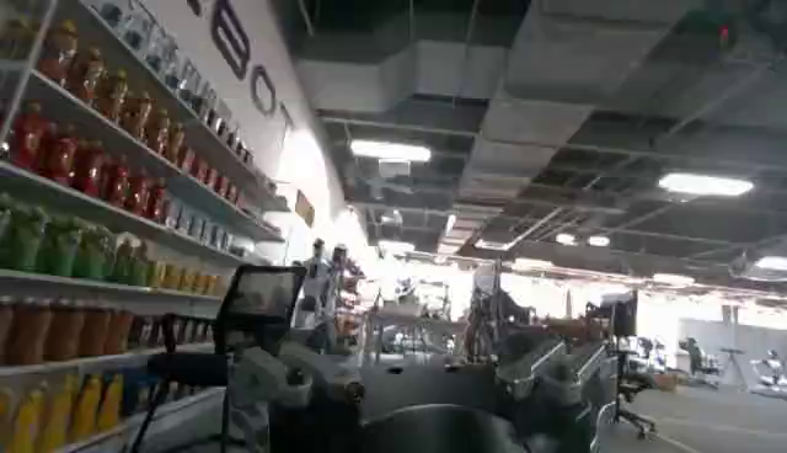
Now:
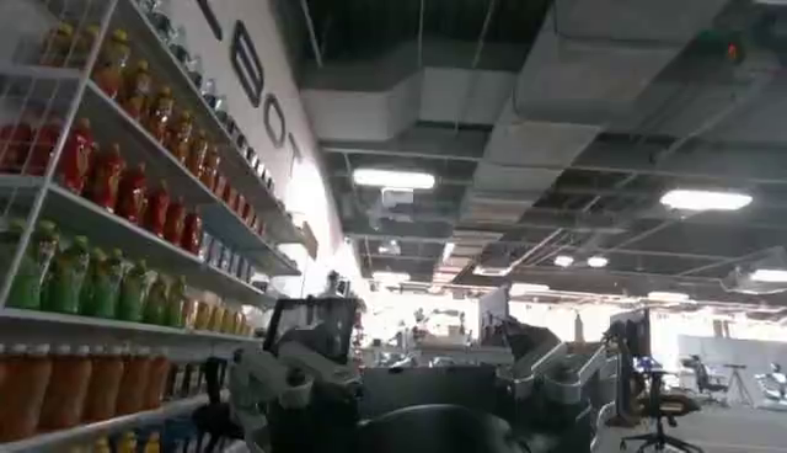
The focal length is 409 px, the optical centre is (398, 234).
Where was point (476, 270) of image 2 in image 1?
[479, 243]
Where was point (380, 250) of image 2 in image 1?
[383, 219]
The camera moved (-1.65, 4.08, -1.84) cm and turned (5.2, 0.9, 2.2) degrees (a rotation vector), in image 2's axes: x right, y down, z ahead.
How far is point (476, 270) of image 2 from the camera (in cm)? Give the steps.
Match in image 1: (479, 243)
Lens distortion: small
Corrected for the turn = (479, 243) rotated by (-5.2, -0.9, -2.2) degrees = (474, 277)
Parallax in y = 277 - 270 = 7 px, too small to triangulate
Depth by eye: about 137.9 cm
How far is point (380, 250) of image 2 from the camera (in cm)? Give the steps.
Match in image 1: (383, 219)
Lens distortion: small
Corrected for the turn = (383, 219) rotated by (-5.2, -0.9, -2.2) degrees = (377, 257)
Parallax in y = 257 - 250 = 7 px, too small to triangulate
Depth by eye: about 140.2 cm
